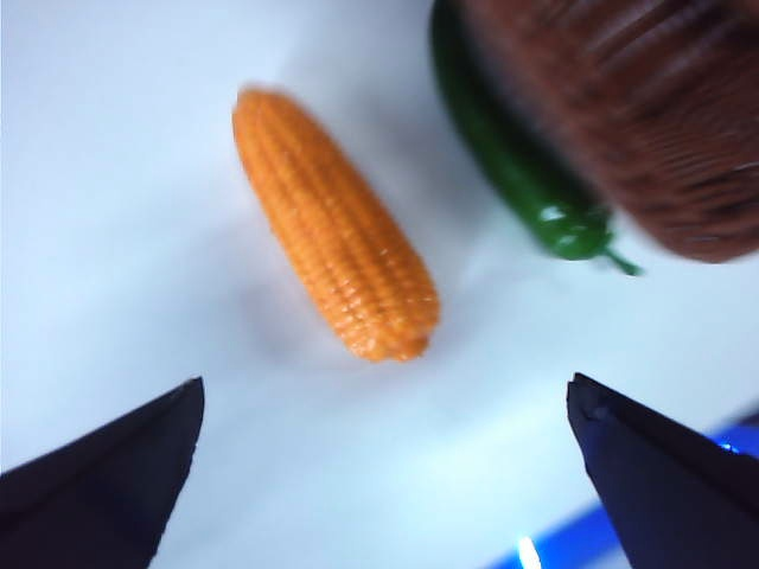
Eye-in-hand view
Prompt: Which way is the cucumber at <509, 161> from the hand, and how far along each of the hand's axes?
Response: Right: 53 millimeters, up: 40 millimeters and forward: 125 millimeters

Prompt: How much up or down, in tool terms, separates the jaws' aim from the corn at <335, 224>?
Response: Up: 21 millimeters

Prompt: How far forward of the tool tip is the corn at <335, 224>, along the tool axis?
Response: Around 87 millimeters

Prompt: The corn at <335, 224> is to the right of the end effector, true? Write 1 for yes and 0 for no.
Response: 0

